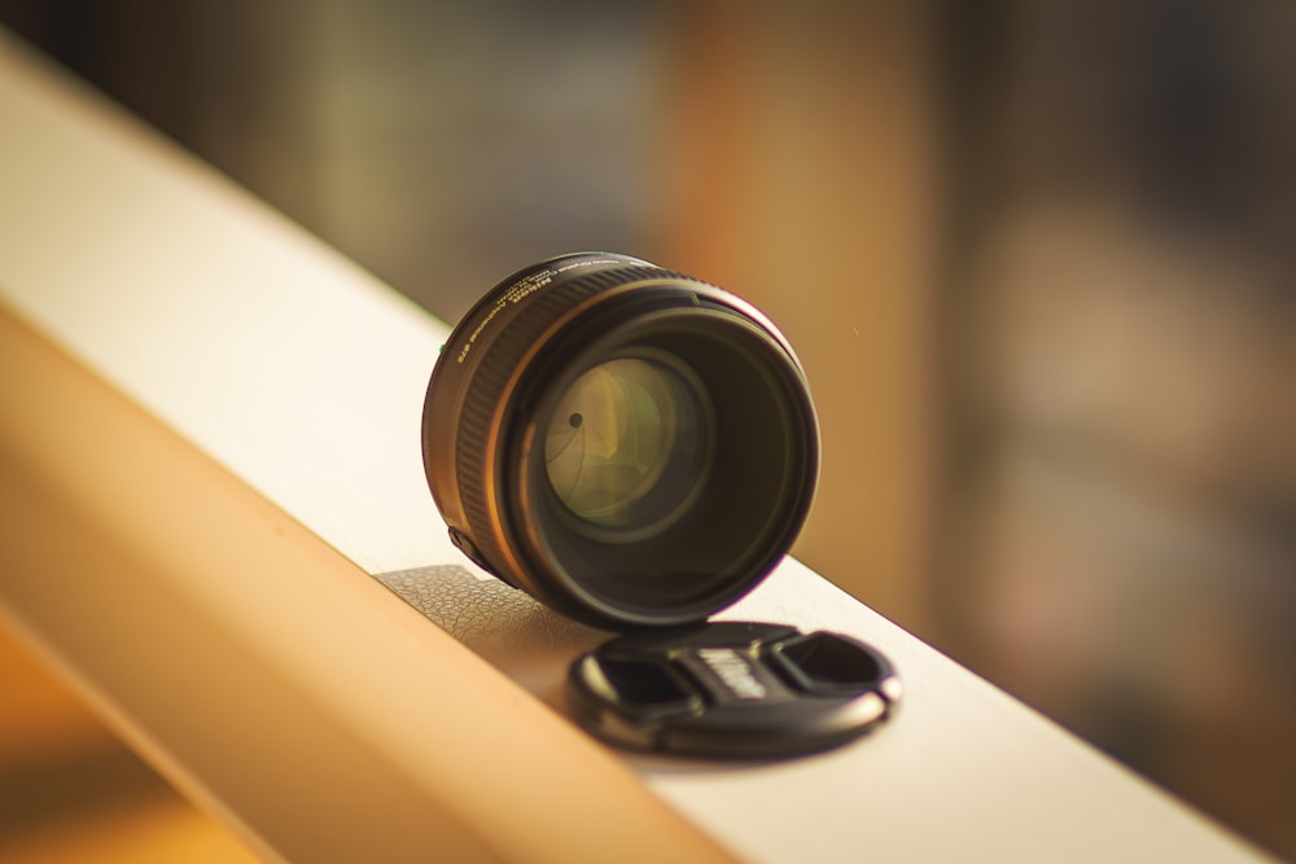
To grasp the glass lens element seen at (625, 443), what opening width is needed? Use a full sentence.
The width of the glass lens element seen at (625, 443) is 3.4 cm.

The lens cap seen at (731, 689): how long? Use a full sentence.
The longest side of the lens cap seen at (731, 689) is approximately 5.8 cm.

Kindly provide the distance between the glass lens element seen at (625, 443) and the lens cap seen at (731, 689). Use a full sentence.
The estimated distance from the lens cap seen at (731, 689) to the glass lens element seen at (625, 443) is 6.4 cm.

